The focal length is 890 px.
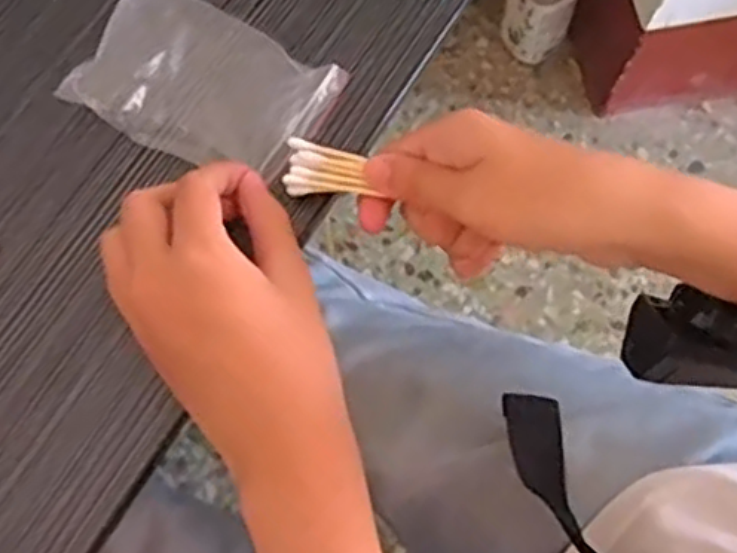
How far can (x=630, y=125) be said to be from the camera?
938 mm

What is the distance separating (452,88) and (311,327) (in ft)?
2.180

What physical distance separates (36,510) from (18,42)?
0.217 metres

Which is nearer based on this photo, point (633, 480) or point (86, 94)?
point (86, 94)

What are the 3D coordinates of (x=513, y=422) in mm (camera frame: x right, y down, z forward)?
(75, 75, 463)

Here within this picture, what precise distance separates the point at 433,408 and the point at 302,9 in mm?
240

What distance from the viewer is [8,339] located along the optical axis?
38.4cm

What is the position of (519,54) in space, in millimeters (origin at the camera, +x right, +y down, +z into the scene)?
(165, -243, 948)

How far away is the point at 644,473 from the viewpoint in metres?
0.449

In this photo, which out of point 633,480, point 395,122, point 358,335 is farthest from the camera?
point 395,122

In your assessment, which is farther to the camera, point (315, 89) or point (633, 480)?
point (633, 480)

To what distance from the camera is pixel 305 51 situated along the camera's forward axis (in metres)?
0.423

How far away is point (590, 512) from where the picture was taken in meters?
0.447

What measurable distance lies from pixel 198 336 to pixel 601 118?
2.343ft

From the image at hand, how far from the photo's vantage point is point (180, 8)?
1.336ft

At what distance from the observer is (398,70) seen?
42.6 centimetres

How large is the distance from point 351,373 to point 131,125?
0.772 feet

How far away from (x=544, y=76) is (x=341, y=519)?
732 mm

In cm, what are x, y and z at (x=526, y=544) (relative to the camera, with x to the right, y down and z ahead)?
(8.0, 13.4, 45.8)

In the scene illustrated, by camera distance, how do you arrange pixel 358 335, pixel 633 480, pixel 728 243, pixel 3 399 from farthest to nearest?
pixel 358 335 → pixel 633 480 → pixel 3 399 → pixel 728 243

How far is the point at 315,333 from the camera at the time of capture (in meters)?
0.341

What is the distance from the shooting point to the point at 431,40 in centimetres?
42.9

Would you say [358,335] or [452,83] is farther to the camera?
[452,83]
